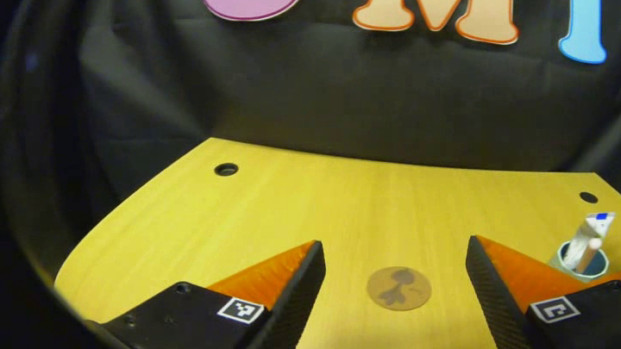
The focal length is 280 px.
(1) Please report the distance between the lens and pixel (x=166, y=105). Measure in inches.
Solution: approximately 25 inches
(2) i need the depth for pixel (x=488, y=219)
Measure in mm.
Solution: approximately 448 millimetres
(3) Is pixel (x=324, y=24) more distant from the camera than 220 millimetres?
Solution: yes
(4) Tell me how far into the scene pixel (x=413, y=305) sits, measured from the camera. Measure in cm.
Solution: approximately 30 centimetres
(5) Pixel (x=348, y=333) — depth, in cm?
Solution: approximately 28 centimetres
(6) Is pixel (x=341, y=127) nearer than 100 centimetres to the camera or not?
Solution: yes
